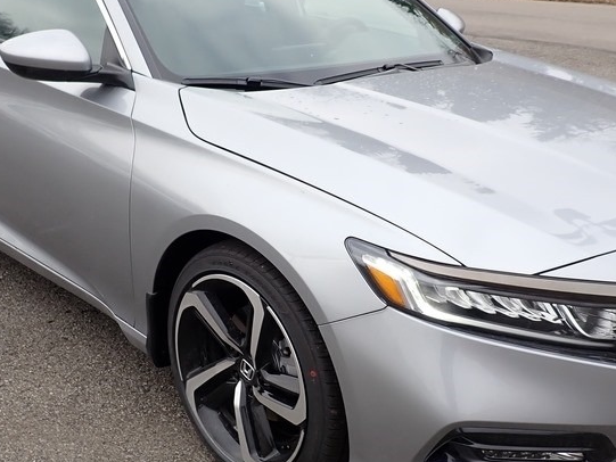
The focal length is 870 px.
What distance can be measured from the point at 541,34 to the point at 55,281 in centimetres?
868

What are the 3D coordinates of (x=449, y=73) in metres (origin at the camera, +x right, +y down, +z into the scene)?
(0.53, -0.59, 3.25)

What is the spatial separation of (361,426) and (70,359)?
1.55 meters

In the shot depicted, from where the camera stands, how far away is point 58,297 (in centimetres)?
385

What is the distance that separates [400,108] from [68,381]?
1555mm

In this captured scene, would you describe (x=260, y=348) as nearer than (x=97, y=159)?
Yes

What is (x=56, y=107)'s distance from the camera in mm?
3109

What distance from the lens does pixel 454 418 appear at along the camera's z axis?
2044mm

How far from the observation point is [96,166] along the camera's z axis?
2.91 m

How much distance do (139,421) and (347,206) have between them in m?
1.22

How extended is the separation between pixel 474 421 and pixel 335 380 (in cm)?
37

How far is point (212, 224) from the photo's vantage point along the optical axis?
8.08 feet

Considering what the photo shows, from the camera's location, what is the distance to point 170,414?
9.82 feet

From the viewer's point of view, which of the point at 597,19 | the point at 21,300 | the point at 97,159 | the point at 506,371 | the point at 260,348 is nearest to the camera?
the point at 506,371

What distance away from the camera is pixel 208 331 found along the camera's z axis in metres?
2.66

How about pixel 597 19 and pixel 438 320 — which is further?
pixel 597 19

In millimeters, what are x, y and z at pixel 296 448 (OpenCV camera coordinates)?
(-32, 595, 2402)

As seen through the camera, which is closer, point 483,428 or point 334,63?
point 483,428

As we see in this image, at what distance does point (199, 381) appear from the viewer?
2.70 metres

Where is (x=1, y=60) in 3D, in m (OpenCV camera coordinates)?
(-1.21, -0.67, 3.37)

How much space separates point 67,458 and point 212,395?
499 millimetres

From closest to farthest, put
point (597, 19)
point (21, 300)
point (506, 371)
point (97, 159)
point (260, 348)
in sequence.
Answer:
point (506, 371), point (260, 348), point (97, 159), point (21, 300), point (597, 19)

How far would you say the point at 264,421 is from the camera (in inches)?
101
